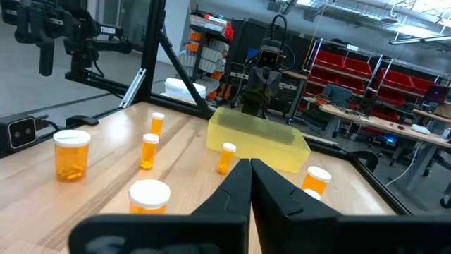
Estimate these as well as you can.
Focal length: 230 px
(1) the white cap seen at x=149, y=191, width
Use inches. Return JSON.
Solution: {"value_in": 1.7}
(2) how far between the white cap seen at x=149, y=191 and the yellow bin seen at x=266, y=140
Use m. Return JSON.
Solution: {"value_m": 0.328}
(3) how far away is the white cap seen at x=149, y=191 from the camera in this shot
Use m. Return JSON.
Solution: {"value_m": 0.258}
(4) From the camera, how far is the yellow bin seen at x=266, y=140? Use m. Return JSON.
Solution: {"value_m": 0.530}
